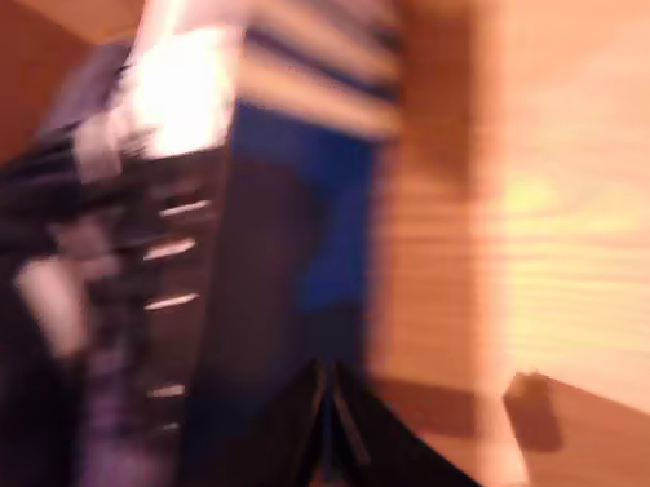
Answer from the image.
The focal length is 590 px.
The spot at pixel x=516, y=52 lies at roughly 25 cm from the camera.
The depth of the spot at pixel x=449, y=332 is 21 cm.
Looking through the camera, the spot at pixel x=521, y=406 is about 19 cm away.
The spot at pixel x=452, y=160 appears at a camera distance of 24 cm.
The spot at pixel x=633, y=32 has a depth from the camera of 23 cm.
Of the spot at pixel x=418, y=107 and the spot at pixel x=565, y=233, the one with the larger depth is the spot at pixel x=418, y=107.
